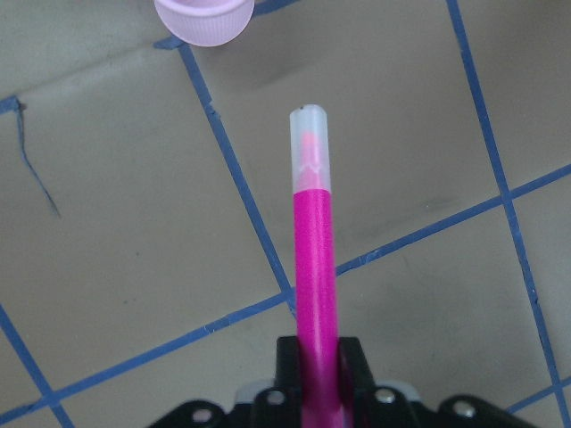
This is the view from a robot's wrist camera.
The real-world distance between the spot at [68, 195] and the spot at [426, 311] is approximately 14.2 inches.
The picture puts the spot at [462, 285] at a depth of 16.9 inches.
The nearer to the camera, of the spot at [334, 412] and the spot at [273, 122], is the spot at [334, 412].
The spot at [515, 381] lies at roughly 18.2 inches from the camera.
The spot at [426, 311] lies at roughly 16.9 inches from the camera.
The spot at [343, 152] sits 15.2 inches from the camera.
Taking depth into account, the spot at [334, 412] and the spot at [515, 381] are 16.4 inches apart.
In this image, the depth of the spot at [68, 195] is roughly 14.0 inches.
